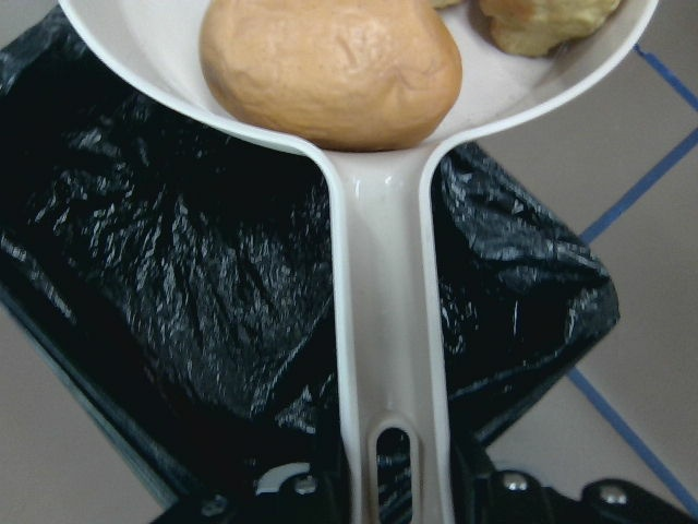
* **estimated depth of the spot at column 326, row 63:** 17.9 centimetres
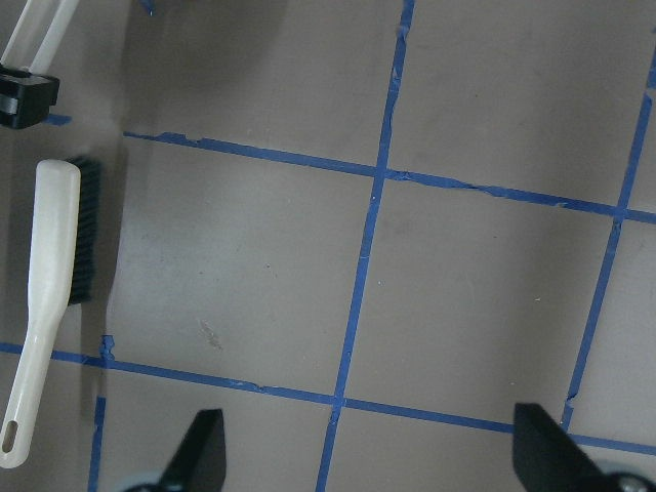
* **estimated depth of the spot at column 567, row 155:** 45.6 centimetres
